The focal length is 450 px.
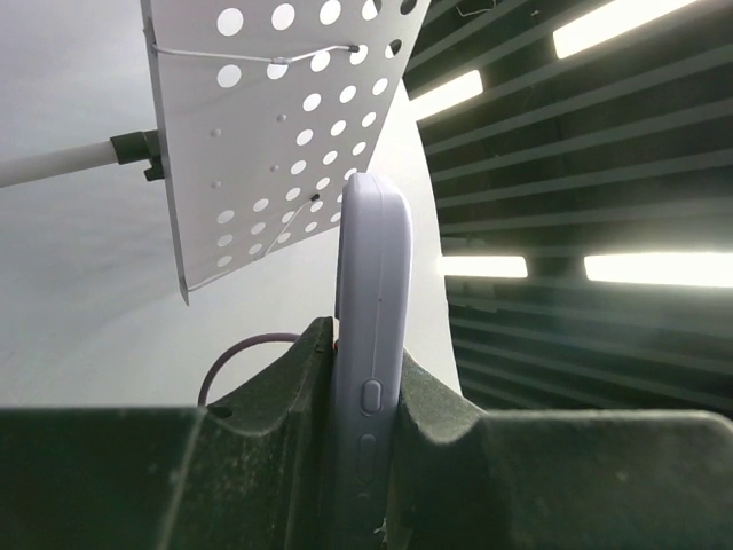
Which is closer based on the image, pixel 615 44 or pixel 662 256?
pixel 615 44

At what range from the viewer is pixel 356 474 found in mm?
81

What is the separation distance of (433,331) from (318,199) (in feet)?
1.55

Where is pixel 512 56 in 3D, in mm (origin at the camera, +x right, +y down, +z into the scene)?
(722, -1038, 2079)

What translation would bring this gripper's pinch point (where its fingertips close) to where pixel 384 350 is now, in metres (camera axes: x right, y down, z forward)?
(0.007, -0.005, -0.069)

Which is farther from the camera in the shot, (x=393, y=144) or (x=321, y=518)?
(x=393, y=144)

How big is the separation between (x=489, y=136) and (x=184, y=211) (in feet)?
7.49

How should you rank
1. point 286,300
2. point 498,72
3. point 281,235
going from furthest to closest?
point 498,72 → point 286,300 → point 281,235

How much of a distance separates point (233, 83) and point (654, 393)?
94.37 inches

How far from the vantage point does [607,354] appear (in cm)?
223.8

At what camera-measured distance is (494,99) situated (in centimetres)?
225.7

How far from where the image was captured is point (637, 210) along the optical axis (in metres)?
1.90

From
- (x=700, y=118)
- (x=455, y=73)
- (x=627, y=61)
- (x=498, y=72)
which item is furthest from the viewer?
(x=455, y=73)

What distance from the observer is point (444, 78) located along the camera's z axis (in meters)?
2.48

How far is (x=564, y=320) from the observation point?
238.3 centimetres

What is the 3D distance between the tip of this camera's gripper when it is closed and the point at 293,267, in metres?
0.63

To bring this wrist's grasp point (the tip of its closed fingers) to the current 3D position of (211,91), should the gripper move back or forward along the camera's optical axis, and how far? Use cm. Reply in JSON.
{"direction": "forward", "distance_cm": 19.4}

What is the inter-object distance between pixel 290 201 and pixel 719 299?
197.2 centimetres

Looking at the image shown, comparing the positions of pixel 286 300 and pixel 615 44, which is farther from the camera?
pixel 615 44

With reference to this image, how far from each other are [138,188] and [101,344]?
0.23m

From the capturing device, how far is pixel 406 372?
9.9cm

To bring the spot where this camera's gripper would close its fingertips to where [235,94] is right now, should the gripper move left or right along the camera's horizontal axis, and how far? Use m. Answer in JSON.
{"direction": "left", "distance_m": 0.098}

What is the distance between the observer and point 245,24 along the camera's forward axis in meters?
0.32

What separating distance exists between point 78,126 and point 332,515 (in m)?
0.72

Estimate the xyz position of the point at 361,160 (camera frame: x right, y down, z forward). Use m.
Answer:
(0.004, -0.148, 0.563)

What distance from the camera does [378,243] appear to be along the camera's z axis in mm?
78

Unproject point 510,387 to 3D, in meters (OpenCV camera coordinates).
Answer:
(0.954, 0.684, 2.803)
